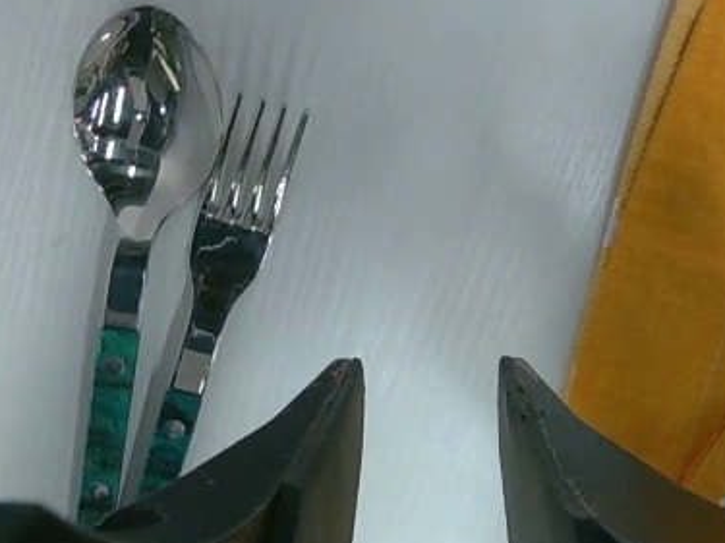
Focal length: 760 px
> Suppose a grasp at the current spot misses the green handle at (118,344). Seen from the camera, which side of the empty grasp is the green handle at (118,344) on, right or left?
left
> When handing tools across in bottom-to-top image order, which of the utensil at (145,80) or the green handle at (118,344) passes over last?
the utensil
> Which side of centre would the green handle at (118,344) appear on in a copy of this photo wrongly mirrored left-to-right twice, left or right?
left
